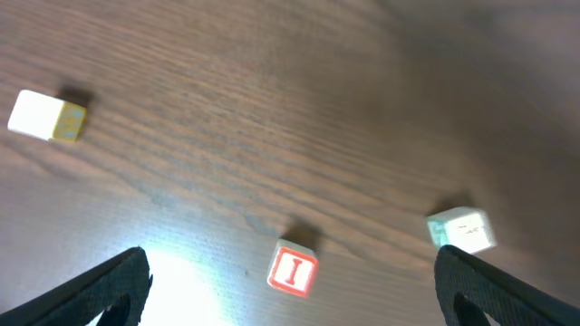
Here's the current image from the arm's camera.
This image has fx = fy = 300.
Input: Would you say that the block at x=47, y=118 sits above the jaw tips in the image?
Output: Yes.
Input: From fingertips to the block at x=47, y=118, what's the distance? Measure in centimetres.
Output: Roughly 22.4 cm.
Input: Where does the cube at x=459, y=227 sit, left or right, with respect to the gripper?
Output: I'd say right.
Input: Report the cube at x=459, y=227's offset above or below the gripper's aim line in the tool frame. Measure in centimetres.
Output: Shift 7.2 cm down.
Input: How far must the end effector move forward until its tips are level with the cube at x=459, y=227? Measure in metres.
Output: Roughly 0.117 m ahead of the tips.
